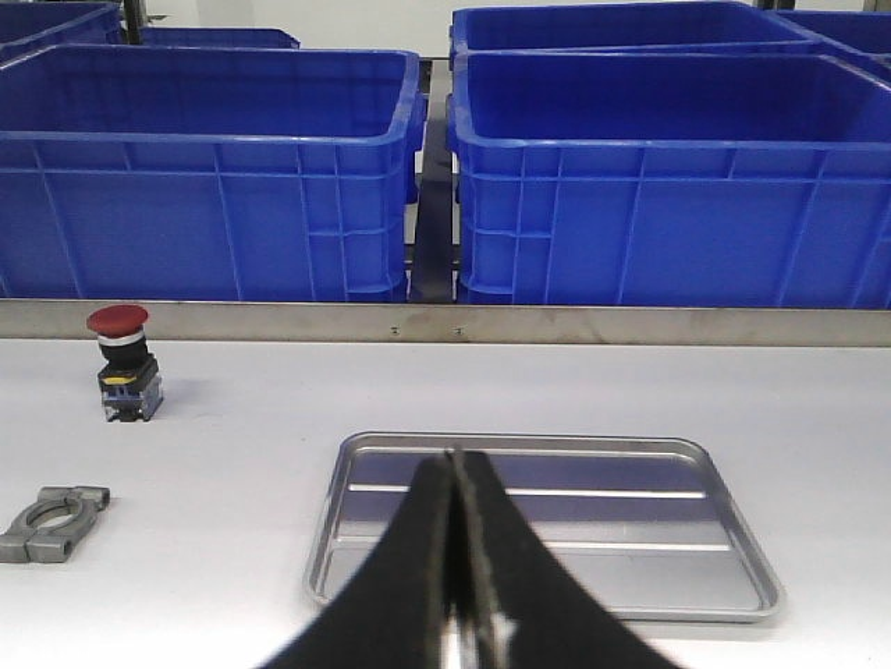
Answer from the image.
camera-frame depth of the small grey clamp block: Approximately 363 mm
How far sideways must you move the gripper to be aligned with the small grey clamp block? Left: 220 mm
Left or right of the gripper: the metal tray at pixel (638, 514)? Right
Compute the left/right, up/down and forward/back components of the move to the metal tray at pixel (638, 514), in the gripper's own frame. Right: 110 mm; down: 176 mm; forward: 238 mm
